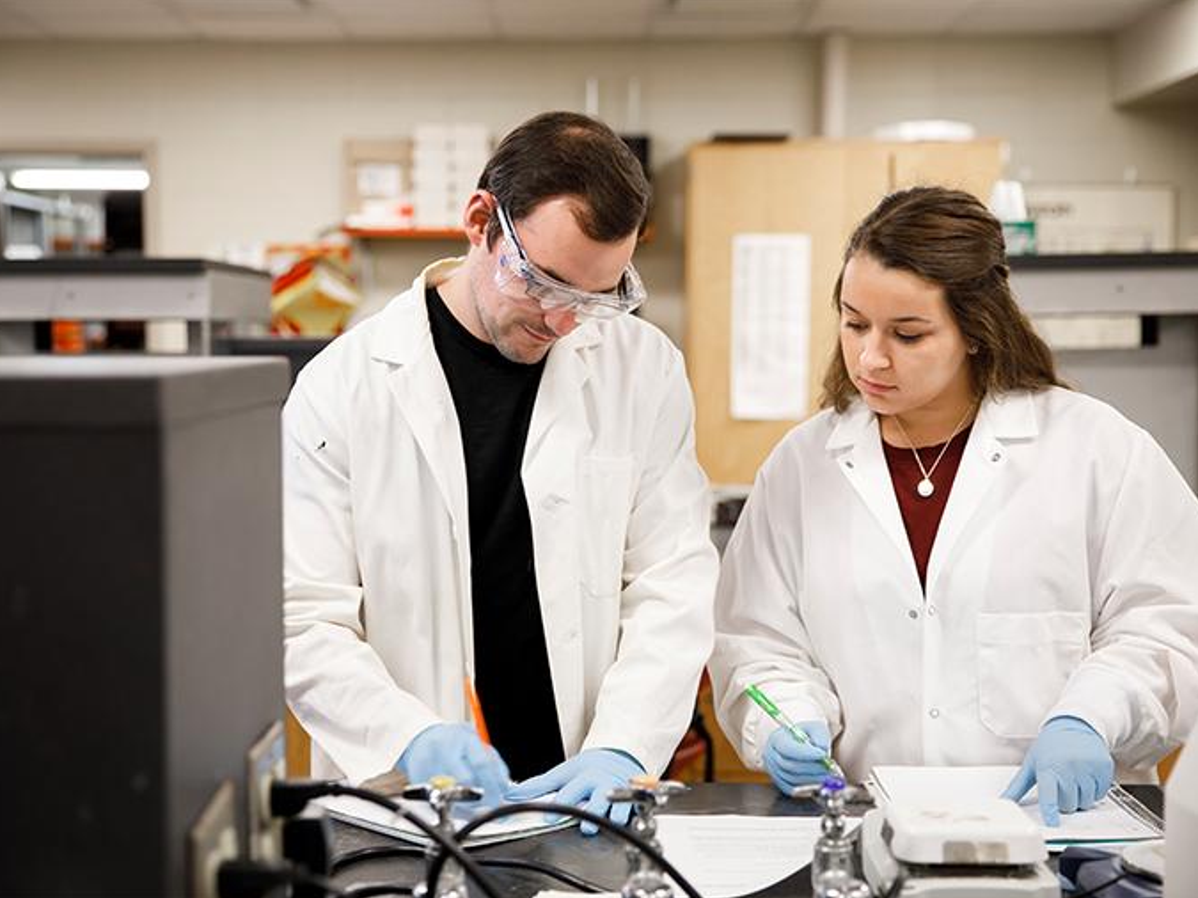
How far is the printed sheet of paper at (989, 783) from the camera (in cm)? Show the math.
Edges: (867, 777), (1163, 830)
Physical span ≈ 30.6 cm
Span in pixels = √((1163 − 867)² + (830 − 777)²) = 301 px
Focal length ≈ 1290 px
Distance = focal length × physical span / span in pixels = 1290 × 30.6 / 301 = 131.1 cm
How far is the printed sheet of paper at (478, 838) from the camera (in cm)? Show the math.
Edges: (313, 802), (571, 827)
Physical span ≈ 25.7 cm
Span in pixels = √((571 − 313)² + (827 − 802)²) = 259 px
Distance = focal length × physical span / span in pixels = 1290 × 25.7 / 259 = 128.0 cm
